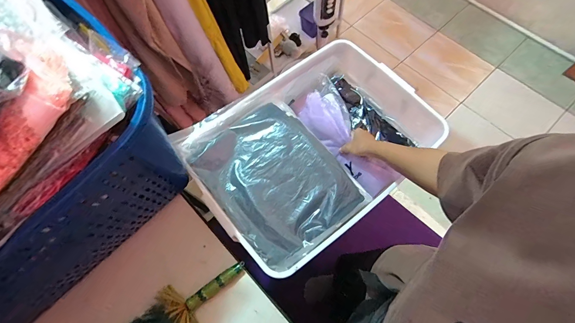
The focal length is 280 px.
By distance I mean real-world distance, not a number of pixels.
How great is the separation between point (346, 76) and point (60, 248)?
73.0 centimetres

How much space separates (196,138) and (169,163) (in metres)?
0.11

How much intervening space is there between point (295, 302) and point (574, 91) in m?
1.74

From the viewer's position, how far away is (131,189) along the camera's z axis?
0.45 m

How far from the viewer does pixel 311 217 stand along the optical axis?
0.60 m

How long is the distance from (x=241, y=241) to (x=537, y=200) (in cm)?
46.5

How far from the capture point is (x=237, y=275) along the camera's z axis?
552 mm

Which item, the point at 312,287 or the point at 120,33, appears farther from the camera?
the point at 312,287

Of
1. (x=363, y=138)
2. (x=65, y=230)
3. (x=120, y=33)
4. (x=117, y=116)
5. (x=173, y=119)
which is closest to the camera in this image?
(x=117, y=116)

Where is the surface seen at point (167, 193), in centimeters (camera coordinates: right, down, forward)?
(-24.5, 6.6, 57.5)

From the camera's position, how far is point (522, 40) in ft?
5.23

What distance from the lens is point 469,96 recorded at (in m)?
1.43

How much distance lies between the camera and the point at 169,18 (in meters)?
0.77

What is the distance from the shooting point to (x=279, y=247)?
23.09 inches

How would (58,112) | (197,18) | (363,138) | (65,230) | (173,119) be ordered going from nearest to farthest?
1. (58,112)
2. (65,230)
3. (363,138)
4. (197,18)
5. (173,119)

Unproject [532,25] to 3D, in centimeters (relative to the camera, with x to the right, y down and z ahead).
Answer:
(135.7, -75.2, 156.0)

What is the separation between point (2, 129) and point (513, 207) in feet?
1.53

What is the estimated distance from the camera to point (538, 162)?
0.748 ft

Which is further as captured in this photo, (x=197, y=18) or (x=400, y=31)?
(x=400, y=31)

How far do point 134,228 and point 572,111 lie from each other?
6.390ft

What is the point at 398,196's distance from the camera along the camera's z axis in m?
1.32

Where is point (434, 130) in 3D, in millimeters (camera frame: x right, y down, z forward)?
(351, -73, 674)

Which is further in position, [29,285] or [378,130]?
[378,130]
